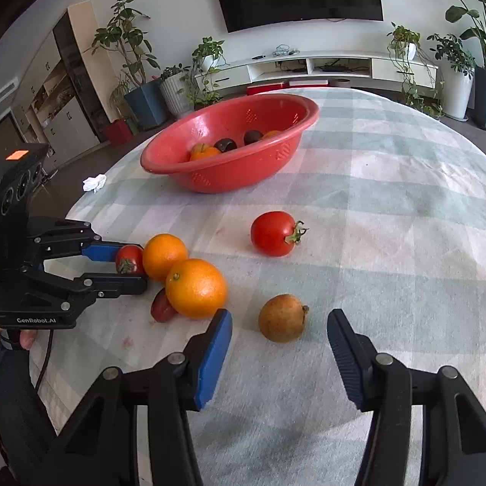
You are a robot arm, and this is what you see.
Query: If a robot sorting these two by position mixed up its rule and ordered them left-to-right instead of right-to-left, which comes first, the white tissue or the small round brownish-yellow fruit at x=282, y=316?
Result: The white tissue
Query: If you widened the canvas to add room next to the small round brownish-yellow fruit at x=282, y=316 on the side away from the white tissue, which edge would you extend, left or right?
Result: Right
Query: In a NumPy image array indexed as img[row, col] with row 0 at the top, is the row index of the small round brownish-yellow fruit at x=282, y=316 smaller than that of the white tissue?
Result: No
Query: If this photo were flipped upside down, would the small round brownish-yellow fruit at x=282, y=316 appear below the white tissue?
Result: No
